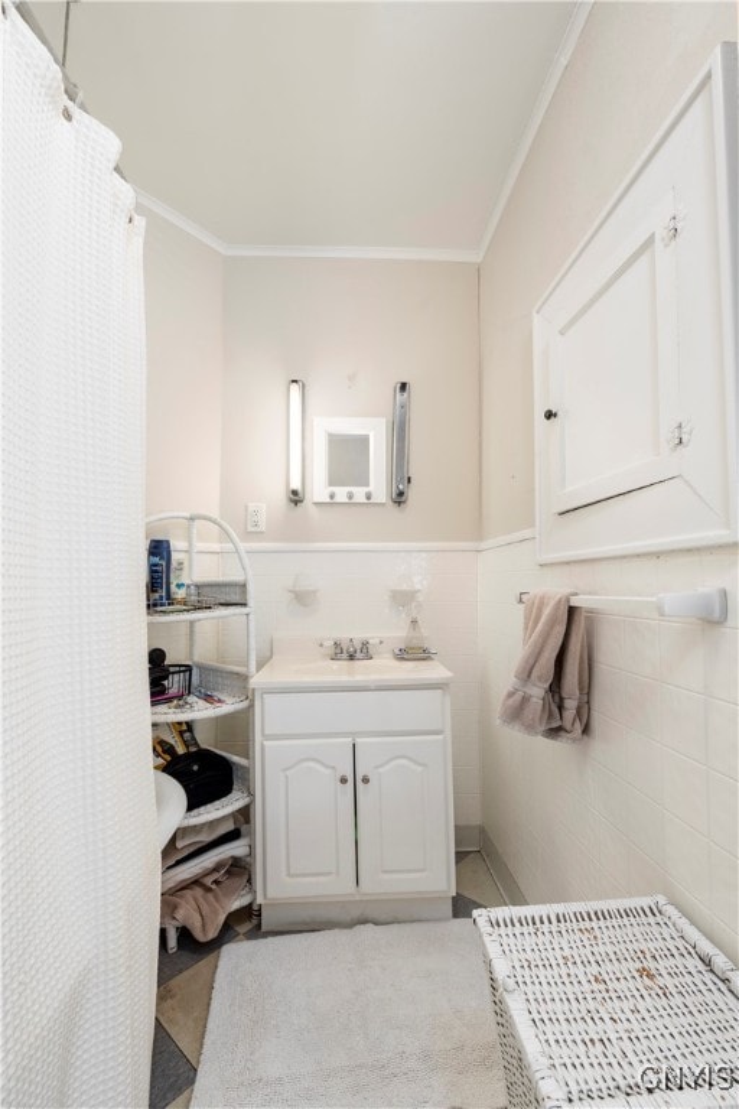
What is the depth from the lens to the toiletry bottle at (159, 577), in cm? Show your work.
Edge pixels: (159, 538), (159, 607)
Actual span across the view ~ 20.8 cm
Span in pixels = 607 - 538 = 69 px
Focal length ~ 460 px
Distance = focal length * actual span / span in pixels = 460 * 20.8 / 69 = 138.7 cm
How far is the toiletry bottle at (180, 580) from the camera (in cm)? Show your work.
Edge pixels: (179, 555), (178, 605)
Actual span across the view ~ 16.9 cm
Span in pixels = sqrt((179 - 178)**2 + (605 - 555)**2) = 50 px
Distance = focal length * actual span / span in pixels = 460 * 16.9 / 50 = 155.5 cm
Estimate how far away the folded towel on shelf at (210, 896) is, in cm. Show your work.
Edge pixels: (161, 926), (249, 878)
Actual span across the view ~ 29.0 cm
Span in pixels = sqrt((249 - 161)**2 + (926 - 878)**2) = 100 px
Distance = focal length * actual span / span in pixels = 460 * 29.0 / 100 = 133.4 cm
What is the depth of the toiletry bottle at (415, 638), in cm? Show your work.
Edge pixels: (413, 617), (420, 654)
Actual span across the view ~ 14.8 cm
Span in pixels = sqrt((420 - 413)**2 + (654 - 617)**2) = 38 px
Distance = focal length * actual span / span in pixels = 460 * 14.8 / 38 = 179.2 cm
